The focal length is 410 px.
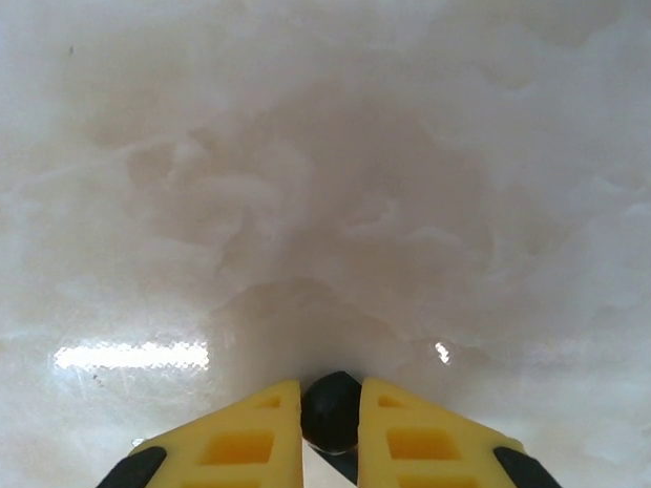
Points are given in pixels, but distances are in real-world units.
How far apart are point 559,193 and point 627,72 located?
0.026 meters

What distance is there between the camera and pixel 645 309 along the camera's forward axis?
9.3 cm

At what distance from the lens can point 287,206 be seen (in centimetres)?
8.3

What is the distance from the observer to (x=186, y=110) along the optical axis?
0.256 ft

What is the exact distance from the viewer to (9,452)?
9.6 cm

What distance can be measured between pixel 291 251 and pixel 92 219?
1.58 inches

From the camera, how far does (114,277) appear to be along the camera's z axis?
0.086 m

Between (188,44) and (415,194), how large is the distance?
51mm

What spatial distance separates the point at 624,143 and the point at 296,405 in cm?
8.4

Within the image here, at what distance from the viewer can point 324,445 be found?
0.090m

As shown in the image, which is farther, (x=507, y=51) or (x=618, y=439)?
(x=618, y=439)

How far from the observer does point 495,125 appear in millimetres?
81

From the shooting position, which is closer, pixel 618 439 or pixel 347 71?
pixel 347 71

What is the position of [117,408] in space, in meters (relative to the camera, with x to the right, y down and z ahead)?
(-0.048, 0.038, 0.094)

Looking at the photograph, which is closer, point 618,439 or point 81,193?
point 81,193

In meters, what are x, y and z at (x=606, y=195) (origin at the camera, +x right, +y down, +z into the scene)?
(0.059, -0.010, 0.085)

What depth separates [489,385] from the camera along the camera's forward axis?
0.096 metres

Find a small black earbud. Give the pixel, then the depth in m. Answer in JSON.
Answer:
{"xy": [331, 412], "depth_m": 0.089}

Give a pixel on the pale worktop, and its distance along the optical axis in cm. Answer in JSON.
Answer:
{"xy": [329, 148], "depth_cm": 8.1}
